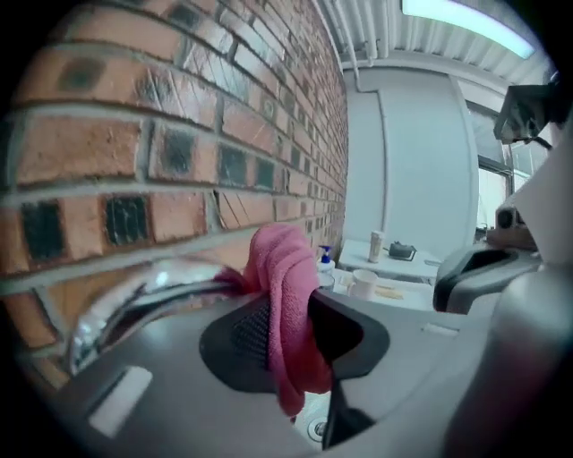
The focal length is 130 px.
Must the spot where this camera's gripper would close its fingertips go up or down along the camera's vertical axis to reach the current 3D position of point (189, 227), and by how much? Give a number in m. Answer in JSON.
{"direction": "up", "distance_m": 0.052}

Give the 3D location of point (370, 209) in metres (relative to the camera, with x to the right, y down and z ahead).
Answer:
(0.767, -0.159, 1.152)

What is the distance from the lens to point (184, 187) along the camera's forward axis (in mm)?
114

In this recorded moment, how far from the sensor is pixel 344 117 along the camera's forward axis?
90.2 centimetres

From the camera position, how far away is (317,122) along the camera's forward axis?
0.40 meters

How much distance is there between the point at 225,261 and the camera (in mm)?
172

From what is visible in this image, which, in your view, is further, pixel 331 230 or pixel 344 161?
pixel 344 161

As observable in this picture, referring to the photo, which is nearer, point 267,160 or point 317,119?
point 267,160

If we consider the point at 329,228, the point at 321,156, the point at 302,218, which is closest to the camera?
the point at 302,218

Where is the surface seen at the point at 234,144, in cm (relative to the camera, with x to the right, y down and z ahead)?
(-7.1, -10.8, 15.4)

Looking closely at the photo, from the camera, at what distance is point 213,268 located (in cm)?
8.8

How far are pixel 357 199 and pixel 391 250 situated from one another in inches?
22.80

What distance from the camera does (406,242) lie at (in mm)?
1027

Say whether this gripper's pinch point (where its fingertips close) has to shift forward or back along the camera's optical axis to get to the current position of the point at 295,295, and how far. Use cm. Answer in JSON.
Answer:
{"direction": "back", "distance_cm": 2.1}

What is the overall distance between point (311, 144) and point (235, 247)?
0.36 metres

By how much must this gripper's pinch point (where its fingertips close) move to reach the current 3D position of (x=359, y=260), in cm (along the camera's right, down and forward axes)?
(44.0, 16.2, 67.3)

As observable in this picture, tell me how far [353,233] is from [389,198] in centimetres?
47.4

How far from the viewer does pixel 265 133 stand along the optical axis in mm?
200

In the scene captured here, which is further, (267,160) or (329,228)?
(329,228)

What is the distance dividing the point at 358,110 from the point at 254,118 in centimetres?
156.5

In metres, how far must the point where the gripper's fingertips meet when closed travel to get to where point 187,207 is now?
0.13

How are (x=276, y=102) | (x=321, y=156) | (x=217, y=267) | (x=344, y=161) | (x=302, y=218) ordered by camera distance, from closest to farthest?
(x=217, y=267) < (x=276, y=102) < (x=302, y=218) < (x=321, y=156) < (x=344, y=161)

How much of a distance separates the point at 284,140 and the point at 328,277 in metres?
0.38

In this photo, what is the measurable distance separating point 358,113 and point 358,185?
790 millimetres

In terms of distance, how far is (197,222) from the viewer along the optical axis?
132mm

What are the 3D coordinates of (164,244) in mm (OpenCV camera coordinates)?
(-120, 17, 103)

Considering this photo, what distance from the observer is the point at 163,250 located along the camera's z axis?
0.335ft
